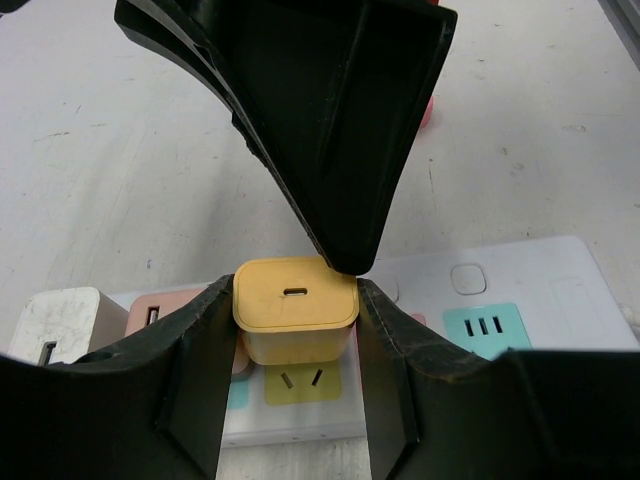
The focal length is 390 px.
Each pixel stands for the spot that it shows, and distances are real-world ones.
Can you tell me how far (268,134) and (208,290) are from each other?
5.3cm

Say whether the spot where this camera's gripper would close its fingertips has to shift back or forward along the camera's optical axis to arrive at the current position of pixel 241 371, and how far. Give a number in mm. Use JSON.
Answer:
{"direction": "forward", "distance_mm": 30}

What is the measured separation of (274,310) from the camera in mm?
130

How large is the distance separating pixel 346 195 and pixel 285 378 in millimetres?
97

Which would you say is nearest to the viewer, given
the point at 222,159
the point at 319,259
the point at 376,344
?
the point at 376,344

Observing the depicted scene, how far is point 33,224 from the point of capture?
0.294 metres

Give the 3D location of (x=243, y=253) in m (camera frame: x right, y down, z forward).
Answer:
(-0.044, 0.006, 0.252)

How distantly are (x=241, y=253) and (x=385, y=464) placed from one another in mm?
182

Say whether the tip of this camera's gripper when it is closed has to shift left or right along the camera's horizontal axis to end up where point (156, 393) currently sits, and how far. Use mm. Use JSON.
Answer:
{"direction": "left", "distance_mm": 22}

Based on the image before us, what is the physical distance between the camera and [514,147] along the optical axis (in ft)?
0.867

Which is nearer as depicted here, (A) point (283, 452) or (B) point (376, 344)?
(B) point (376, 344)

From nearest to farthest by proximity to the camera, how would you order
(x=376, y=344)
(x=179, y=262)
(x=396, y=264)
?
(x=376, y=344)
(x=396, y=264)
(x=179, y=262)

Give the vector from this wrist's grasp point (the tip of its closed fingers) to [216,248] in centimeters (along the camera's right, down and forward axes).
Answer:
(-5.7, -1.4, 10.8)

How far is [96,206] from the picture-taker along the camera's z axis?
29.4cm

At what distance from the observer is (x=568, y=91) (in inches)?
11.19

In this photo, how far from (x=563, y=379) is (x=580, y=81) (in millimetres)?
337

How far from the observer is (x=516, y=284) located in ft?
0.601

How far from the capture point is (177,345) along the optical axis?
8.3 cm

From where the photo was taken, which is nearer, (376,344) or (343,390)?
(376,344)

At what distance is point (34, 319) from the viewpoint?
0.147 m

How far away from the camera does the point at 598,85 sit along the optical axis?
0.283 meters

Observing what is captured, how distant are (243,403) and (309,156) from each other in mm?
117

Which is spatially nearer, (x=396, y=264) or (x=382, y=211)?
(x=382, y=211)

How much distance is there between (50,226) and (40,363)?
0.625 feet

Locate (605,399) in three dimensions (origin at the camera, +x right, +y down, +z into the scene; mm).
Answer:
(24, 13, 31)

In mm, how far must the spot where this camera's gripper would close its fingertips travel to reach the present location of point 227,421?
71

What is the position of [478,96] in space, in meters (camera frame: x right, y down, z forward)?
(0.126, -0.111, 0.295)
